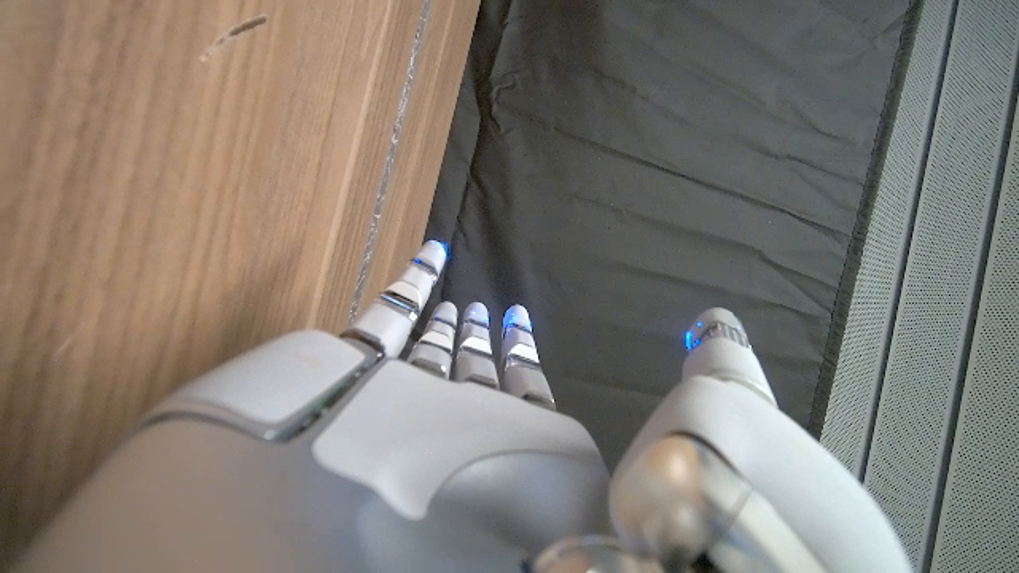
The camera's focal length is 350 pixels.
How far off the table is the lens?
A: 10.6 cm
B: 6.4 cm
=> A: 10.6 cm
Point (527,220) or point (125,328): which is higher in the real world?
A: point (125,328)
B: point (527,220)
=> B: point (527,220)
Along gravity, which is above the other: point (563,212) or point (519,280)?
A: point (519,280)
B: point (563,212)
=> B: point (563,212)
